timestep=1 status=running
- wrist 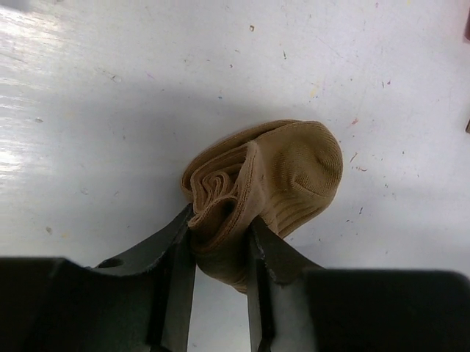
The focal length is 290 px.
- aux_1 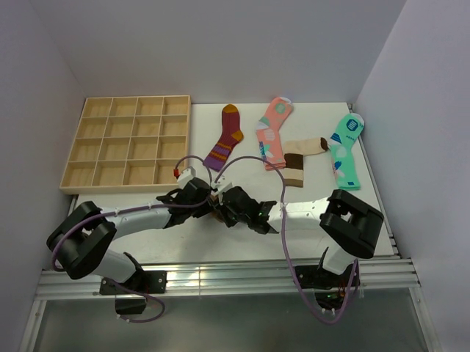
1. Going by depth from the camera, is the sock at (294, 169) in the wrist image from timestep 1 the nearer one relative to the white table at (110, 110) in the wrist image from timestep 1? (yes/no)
No
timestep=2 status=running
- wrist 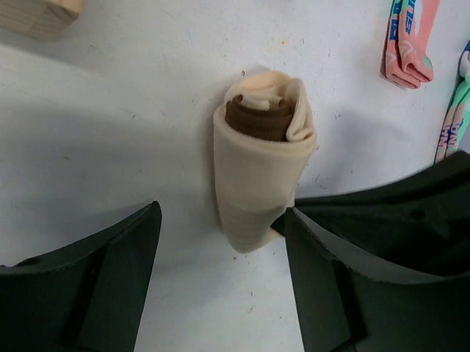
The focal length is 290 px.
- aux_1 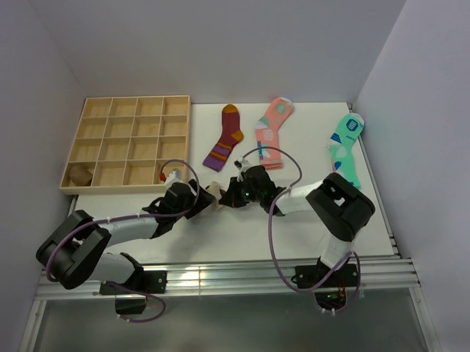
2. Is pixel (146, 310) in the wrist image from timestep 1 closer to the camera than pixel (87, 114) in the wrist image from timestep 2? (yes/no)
Yes
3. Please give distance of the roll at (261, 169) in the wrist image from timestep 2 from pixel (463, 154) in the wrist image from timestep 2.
0.124 meters
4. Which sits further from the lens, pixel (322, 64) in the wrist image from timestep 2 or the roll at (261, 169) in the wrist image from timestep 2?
Pixel (322, 64) in the wrist image from timestep 2
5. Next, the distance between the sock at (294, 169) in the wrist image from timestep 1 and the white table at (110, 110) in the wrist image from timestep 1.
0.101 meters
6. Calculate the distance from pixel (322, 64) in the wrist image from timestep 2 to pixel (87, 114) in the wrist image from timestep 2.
0.183 meters
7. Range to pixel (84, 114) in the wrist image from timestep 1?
0.127 meters
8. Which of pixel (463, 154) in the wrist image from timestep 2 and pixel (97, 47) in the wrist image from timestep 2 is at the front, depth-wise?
Pixel (97, 47) in the wrist image from timestep 2
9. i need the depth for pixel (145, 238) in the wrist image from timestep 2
0.123 meters
